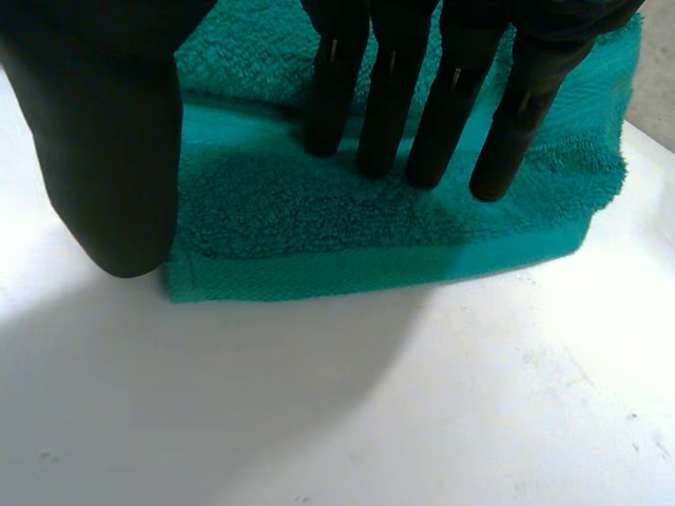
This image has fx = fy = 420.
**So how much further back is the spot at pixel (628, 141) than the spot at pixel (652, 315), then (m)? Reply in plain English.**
Roughly 0.267 m.

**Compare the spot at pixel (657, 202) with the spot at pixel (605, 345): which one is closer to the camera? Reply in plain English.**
The spot at pixel (605, 345), it seems.

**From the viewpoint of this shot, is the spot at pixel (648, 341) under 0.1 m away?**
no

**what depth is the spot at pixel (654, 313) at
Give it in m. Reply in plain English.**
Depth: 0.208 m.

